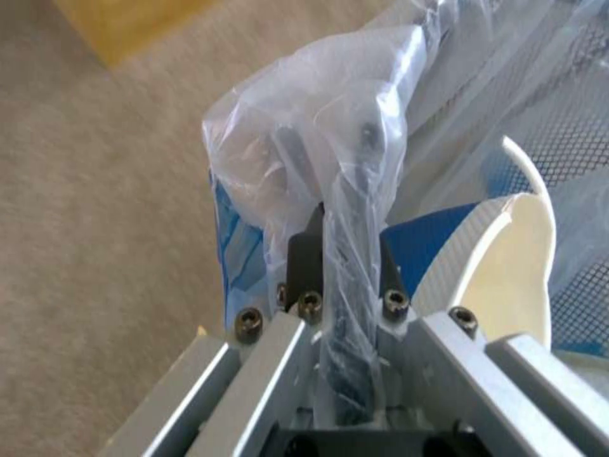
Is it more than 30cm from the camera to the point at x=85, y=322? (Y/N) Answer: Y.
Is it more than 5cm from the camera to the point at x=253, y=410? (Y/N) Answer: Y.
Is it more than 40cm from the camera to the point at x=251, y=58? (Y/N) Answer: Y.
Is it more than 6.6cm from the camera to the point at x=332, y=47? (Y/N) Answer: Y.
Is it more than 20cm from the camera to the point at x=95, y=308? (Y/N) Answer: Y.
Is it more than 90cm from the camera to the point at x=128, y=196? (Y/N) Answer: N.
